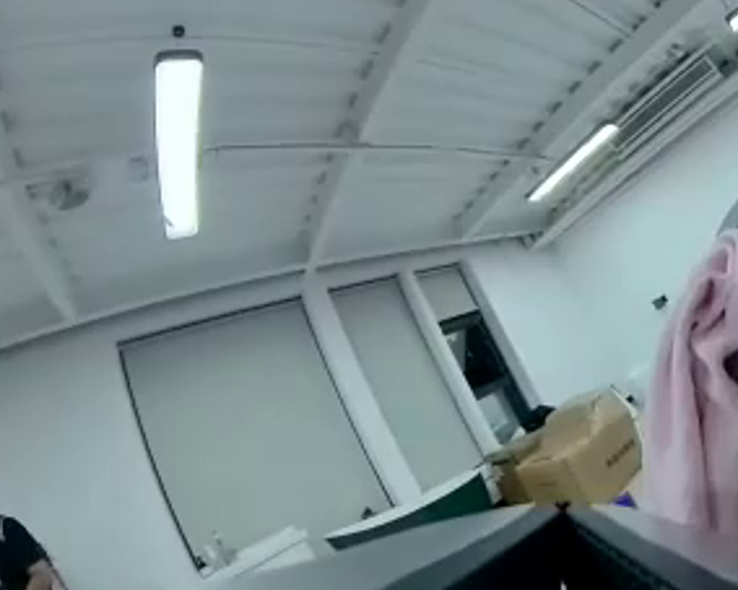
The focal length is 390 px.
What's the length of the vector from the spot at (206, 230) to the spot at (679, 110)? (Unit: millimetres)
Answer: 4053
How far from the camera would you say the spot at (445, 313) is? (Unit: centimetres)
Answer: 418.6
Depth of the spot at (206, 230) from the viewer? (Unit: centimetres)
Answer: 294.0
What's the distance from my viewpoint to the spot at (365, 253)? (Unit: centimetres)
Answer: 382.5
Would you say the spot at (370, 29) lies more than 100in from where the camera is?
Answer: No
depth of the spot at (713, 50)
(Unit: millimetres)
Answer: 2262
